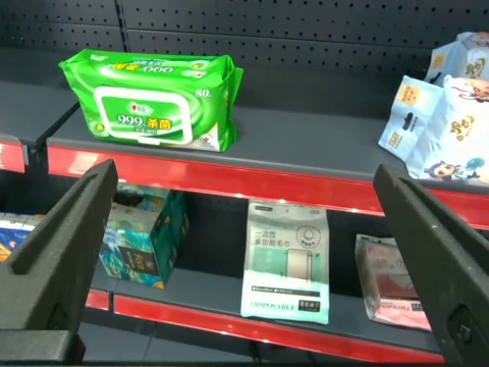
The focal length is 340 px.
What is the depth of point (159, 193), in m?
0.67
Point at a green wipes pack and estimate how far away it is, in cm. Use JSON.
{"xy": [156, 98], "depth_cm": 37.6}
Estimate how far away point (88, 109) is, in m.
0.42
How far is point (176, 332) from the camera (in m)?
1.02
